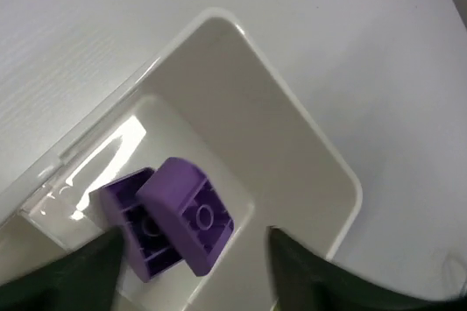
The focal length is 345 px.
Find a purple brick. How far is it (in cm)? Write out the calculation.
Position in the image: (180, 214)
Edges: (157, 170), (221, 253)
Size in the image = √((221 − 157)² + (253 − 170)²) = 105 px
Actual size ≈ 5.6 cm
Depth = focal length × actual size ÷ size in the image = 345 × 5.6 ÷ 105 = 18.4 cm
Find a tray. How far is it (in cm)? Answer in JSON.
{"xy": [312, 148], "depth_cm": 20.2}
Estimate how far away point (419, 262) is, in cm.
38.7
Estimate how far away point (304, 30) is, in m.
0.32
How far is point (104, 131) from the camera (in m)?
0.22
